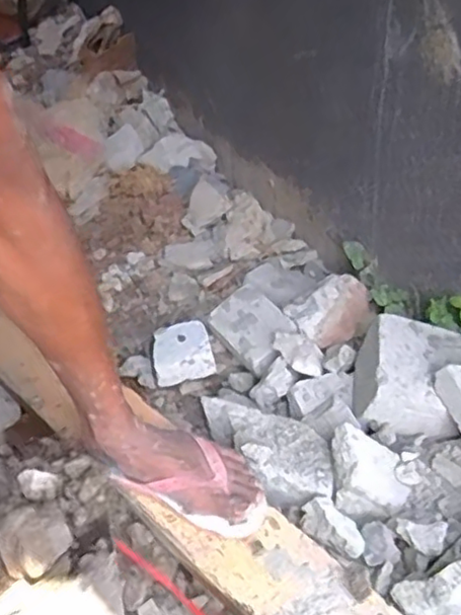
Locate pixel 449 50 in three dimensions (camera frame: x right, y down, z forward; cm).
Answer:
(25.7, -30.0, 79.6)

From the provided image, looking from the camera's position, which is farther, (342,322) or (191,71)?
(191,71)

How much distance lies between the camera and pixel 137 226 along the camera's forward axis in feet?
4.433

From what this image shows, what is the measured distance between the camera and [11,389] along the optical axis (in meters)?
1.030

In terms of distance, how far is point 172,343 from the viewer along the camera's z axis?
1075mm

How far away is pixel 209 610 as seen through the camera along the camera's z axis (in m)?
0.774

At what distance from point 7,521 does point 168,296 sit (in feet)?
2.090

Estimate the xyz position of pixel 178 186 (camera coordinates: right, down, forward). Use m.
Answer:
(-0.111, -0.257, 1.443)

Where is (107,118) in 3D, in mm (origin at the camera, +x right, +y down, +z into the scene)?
(-290, -446, 1599)

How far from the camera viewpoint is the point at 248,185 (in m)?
1.441

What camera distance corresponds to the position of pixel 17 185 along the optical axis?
0.539 meters

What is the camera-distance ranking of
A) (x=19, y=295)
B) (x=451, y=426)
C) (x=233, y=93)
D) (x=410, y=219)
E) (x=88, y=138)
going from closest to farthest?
(x=19, y=295) < (x=451, y=426) < (x=410, y=219) < (x=233, y=93) < (x=88, y=138)

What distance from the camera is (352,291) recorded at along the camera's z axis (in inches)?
42.51

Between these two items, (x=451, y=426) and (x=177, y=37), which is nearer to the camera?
(x=451, y=426)

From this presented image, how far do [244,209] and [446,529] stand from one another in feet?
2.618

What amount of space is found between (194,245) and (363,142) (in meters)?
0.431

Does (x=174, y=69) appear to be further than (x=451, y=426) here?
Yes

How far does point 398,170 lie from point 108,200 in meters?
0.694

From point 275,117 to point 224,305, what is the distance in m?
0.384

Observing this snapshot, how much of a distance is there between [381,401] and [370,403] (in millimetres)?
16

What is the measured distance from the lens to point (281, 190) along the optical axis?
1327mm

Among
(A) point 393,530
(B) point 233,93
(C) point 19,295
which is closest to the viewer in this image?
(C) point 19,295

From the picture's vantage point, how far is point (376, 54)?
92.5 centimetres
